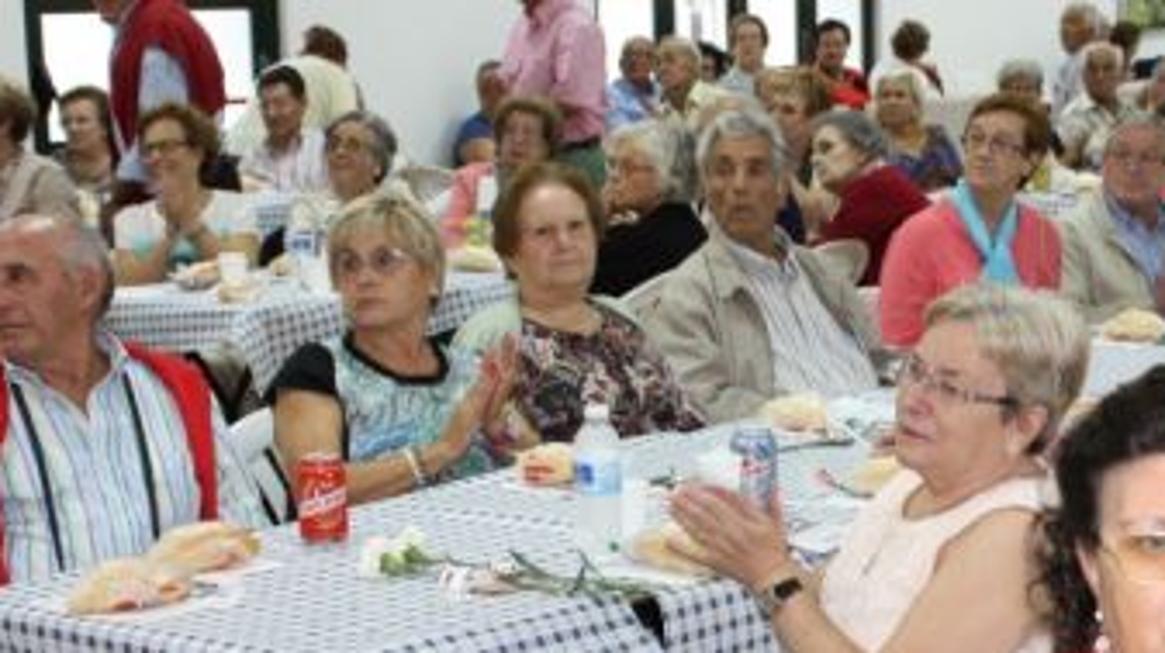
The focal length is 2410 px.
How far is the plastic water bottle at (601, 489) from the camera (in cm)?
370.1
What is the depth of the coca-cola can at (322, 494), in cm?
344.7
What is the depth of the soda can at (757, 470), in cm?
338.4
